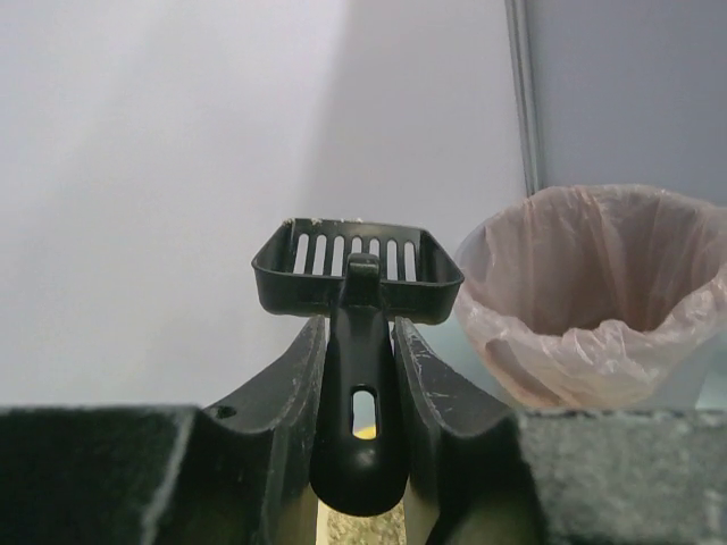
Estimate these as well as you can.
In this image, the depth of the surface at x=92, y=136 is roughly 19 inches.
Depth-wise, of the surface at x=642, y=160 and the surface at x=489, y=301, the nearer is the surface at x=489, y=301.
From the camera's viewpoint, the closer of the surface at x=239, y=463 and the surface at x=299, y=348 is the surface at x=239, y=463.
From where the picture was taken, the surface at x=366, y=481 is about 4 inches away.
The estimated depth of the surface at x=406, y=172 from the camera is 30 inches.
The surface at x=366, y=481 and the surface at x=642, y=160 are 34 inches apart.
